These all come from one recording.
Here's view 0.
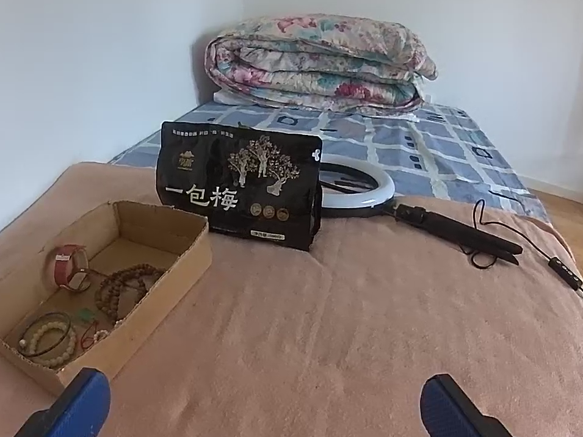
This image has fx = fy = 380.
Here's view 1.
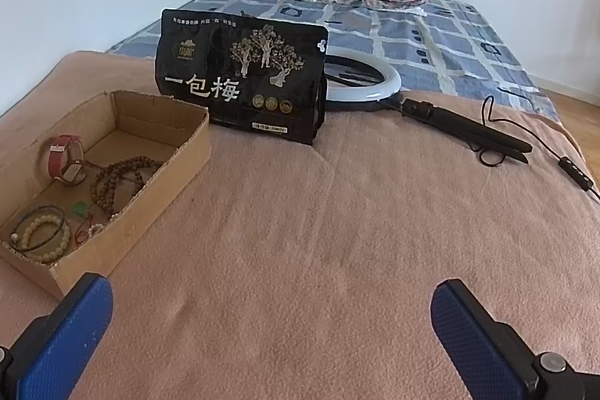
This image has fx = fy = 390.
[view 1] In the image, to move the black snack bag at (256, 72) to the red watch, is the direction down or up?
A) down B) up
A) down

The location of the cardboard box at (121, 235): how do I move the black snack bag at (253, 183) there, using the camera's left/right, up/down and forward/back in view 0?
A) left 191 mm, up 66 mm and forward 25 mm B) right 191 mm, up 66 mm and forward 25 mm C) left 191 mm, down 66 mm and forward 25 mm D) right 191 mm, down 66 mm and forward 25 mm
C) left 191 mm, down 66 mm and forward 25 mm

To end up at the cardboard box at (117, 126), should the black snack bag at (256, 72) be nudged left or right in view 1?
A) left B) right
A) left

